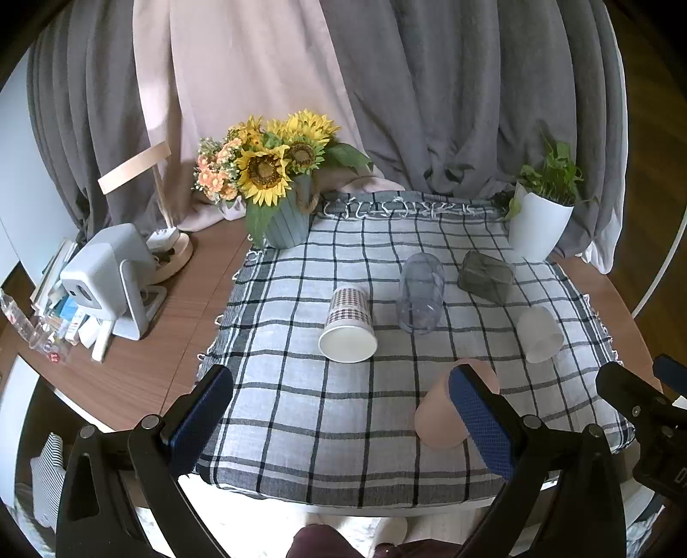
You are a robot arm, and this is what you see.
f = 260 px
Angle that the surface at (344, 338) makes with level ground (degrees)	82
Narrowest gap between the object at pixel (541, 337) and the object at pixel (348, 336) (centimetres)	20.8
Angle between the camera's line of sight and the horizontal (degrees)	42
